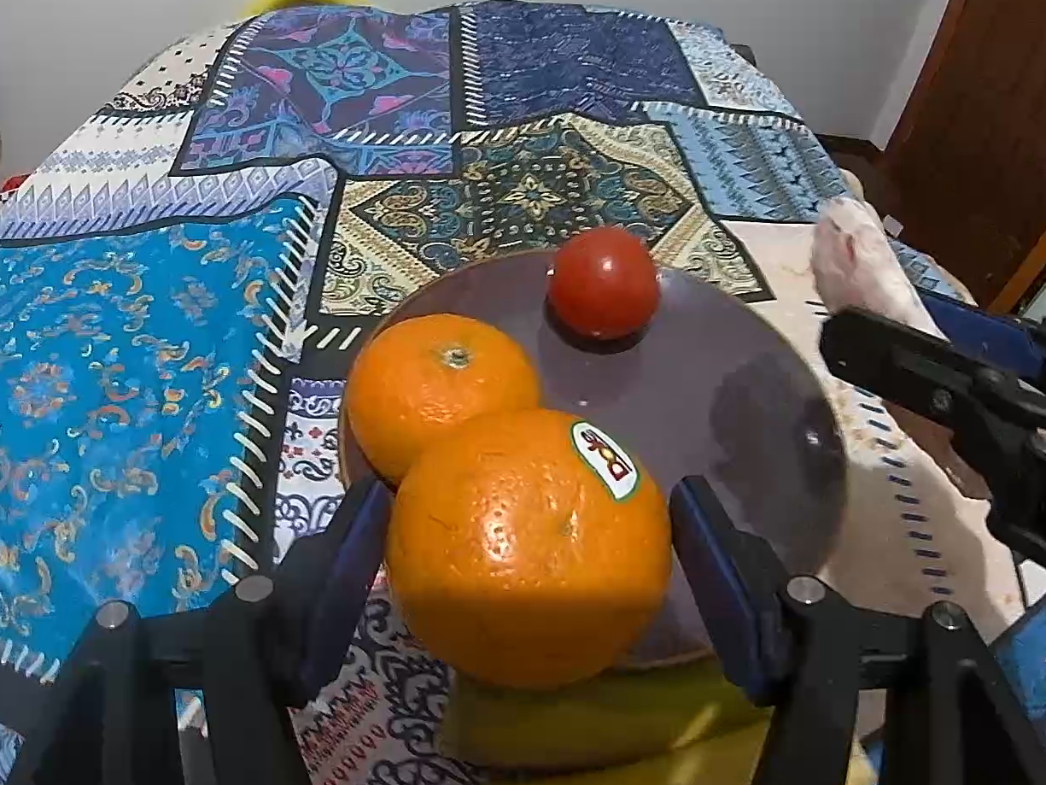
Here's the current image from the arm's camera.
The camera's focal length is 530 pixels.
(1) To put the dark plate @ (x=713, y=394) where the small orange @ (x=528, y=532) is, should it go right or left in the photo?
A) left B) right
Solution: A) left
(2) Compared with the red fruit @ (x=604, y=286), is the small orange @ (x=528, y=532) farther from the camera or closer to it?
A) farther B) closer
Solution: B) closer
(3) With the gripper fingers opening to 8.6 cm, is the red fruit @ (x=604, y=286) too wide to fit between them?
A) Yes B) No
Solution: B) No
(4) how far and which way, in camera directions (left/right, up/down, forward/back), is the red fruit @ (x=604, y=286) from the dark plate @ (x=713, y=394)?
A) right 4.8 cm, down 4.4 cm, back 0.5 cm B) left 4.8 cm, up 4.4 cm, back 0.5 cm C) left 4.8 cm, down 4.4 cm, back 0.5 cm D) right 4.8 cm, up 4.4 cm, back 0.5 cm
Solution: B) left 4.8 cm, up 4.4 cm, back 0.5 cm
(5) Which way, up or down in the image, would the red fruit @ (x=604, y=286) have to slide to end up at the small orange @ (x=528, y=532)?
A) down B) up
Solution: A) down
